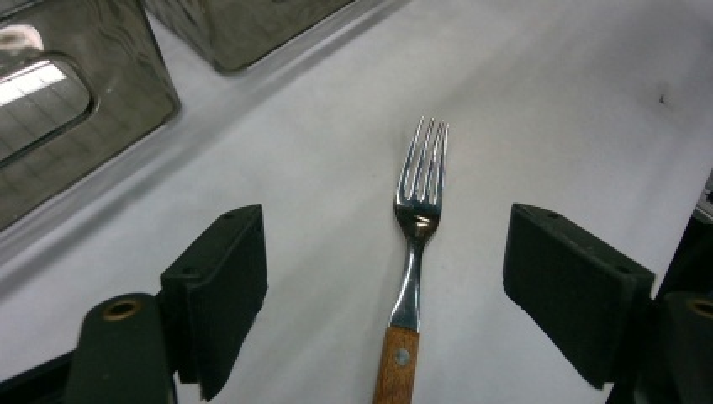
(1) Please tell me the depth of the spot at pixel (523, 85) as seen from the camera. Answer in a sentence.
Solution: The spot at pixel (523, 85) lies at roughly 23.4 cm from the camera.
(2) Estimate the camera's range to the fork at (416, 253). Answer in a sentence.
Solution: In this image, the depth of the fork at (416, 253) is roughly 16.7 cm.
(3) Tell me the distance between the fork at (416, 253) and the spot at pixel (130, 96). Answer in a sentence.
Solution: The direct distance between the fork at (416, 253) and the spot at pixel (130, 96) works out to 14.3 cm.
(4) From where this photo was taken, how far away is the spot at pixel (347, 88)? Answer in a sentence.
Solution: The spot at pixel (347, 88) lies at roughly 21.1 cm from the camera.
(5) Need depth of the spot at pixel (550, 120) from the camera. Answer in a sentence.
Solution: The spot at pixel (550, 120) lies at roughly 22.3 cm from the camera.
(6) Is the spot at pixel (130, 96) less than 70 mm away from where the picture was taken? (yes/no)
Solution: No
